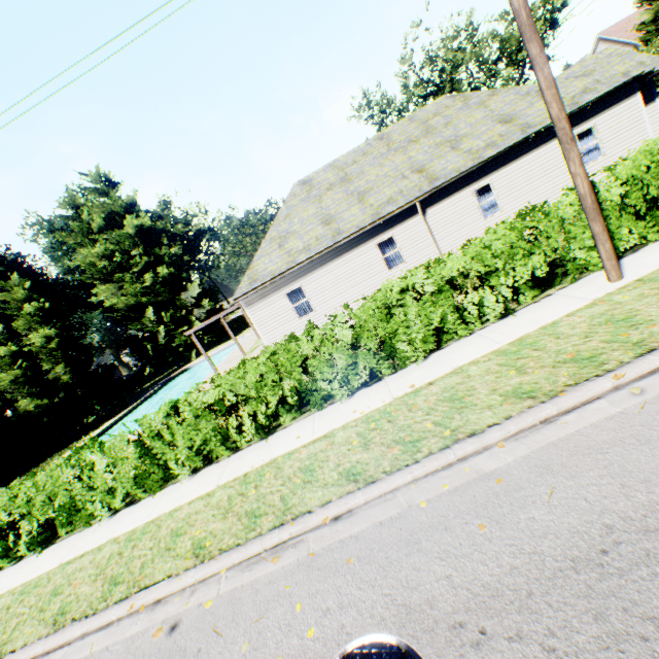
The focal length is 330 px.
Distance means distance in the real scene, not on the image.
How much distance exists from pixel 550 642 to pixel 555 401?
8.58 feet

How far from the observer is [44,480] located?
25.9 ft

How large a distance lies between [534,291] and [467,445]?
4546 mm

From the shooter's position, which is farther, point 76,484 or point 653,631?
point 76,484

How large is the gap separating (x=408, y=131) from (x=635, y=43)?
5611cm

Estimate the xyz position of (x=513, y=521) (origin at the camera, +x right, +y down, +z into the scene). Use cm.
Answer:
(177, 185, 317)

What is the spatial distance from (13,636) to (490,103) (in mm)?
24319

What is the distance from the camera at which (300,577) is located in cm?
383

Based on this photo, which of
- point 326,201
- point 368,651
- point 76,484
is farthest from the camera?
point 326,201

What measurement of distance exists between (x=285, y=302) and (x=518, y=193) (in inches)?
476

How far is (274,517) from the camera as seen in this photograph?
4863mm

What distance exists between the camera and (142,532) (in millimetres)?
6488

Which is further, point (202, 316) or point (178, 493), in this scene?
point (202, 316)

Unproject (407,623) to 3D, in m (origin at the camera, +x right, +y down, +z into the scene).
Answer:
(0.67, 2.53, 2.83)

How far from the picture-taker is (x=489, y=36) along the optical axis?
28.5 meters

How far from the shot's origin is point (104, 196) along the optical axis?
3853 centimetres

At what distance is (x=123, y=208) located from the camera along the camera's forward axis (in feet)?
126

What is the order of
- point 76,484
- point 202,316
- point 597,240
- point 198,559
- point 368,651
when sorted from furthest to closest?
point 202,316, point 76,484, point 597,240, point 198,559, point 368,651

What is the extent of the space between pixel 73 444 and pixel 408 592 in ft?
100.0

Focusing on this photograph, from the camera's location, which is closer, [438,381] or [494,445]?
[494,445]

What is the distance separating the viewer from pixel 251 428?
7.59 m

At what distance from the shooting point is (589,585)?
2455 mm

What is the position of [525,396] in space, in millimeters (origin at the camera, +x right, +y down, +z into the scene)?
(2679, 921, 4500)
